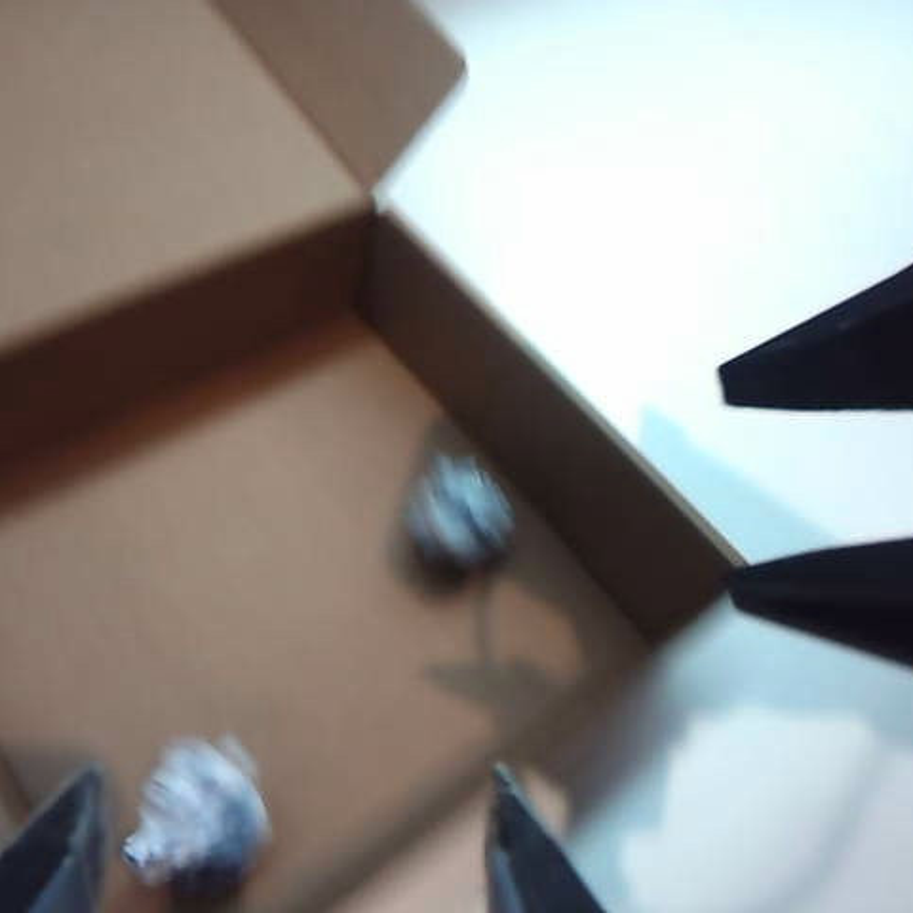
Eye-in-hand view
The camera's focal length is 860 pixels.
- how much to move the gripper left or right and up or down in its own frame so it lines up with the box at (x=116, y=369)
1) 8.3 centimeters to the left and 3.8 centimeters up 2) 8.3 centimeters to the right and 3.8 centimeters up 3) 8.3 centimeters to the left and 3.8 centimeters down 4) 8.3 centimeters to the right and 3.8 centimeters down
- 3
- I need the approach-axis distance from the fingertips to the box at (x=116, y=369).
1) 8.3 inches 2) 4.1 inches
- 1
